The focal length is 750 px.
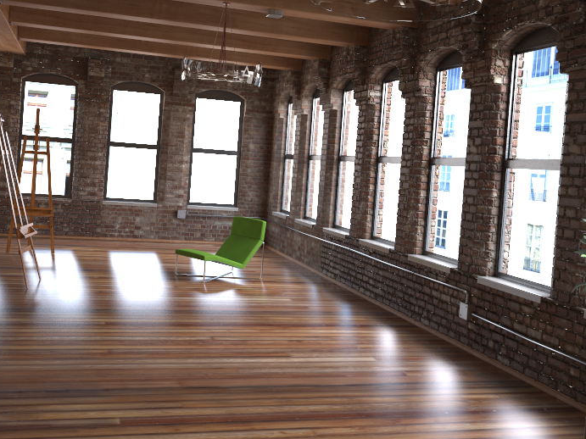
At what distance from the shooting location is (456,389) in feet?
18.1

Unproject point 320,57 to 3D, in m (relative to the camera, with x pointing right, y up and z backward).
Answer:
(0.39, 2.34, -10.72)

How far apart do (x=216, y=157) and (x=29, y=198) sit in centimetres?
335

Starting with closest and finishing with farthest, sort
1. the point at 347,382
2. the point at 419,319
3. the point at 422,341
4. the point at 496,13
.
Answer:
the point at 347,382, the point at 496,13, the point at 422,341, the point at 419,319

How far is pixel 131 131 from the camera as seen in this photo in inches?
534

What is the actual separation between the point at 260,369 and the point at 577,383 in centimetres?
227

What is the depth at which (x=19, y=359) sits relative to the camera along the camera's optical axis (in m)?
5.55

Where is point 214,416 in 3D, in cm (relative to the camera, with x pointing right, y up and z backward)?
(-47, -119, -461)

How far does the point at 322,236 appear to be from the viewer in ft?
35.6

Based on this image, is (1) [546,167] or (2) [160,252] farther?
(2) [160,252]

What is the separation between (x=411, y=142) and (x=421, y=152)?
17 centimetres

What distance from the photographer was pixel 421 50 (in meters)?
7.83

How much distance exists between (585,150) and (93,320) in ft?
14.7

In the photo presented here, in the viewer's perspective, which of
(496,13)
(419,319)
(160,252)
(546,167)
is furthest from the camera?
(160,252)

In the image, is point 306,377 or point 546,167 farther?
point 546,167

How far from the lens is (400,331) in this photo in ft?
24.2

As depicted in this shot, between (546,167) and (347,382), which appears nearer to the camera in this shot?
(347,382)

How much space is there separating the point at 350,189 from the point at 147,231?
15.7 feet

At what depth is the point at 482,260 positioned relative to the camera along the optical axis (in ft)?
21.9

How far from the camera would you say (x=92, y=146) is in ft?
43.4

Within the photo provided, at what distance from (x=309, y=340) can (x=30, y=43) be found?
8.58 metres

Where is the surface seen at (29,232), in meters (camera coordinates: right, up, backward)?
(-3.04, -0.15, -8.77)

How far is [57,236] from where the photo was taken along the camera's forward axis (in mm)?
13190
